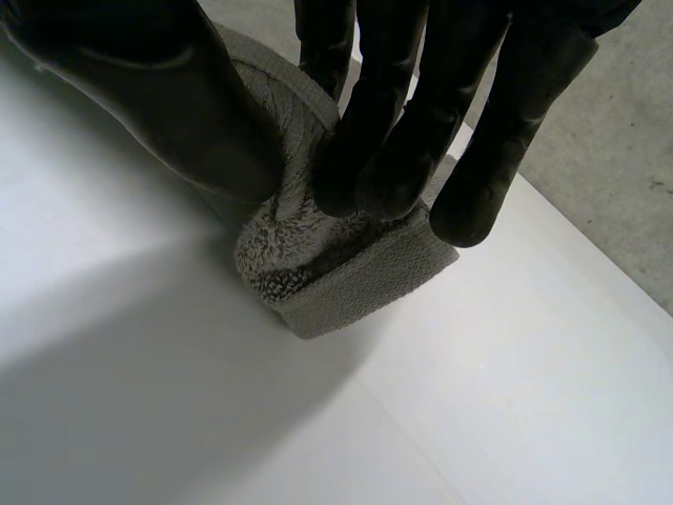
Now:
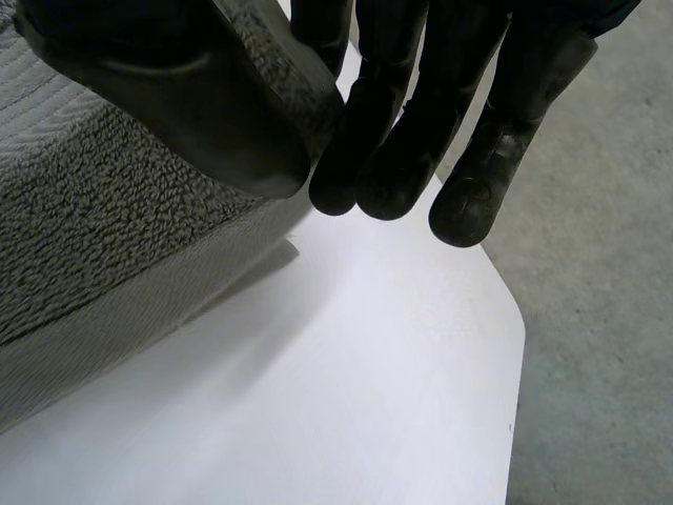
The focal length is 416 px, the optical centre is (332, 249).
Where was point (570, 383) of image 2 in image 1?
out of view
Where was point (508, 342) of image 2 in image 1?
out of view
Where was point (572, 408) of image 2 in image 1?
out of view
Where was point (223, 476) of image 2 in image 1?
out of view
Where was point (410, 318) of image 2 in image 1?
[632, 378]
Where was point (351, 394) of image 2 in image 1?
[628, 464]
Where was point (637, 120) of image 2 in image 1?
out of view
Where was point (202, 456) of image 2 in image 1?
out of view
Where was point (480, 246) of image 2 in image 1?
[645, 294]
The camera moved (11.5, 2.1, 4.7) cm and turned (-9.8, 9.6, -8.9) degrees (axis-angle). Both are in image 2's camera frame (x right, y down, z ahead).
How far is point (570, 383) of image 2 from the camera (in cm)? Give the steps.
Same point in image 1: out of view, so can't triangulate
Estimated depth ≈ 61.7 cm
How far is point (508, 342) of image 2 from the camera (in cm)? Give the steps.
Same point in image 1: out of view, so can't triangulate
Estimated depth ≈ 52.6 cm
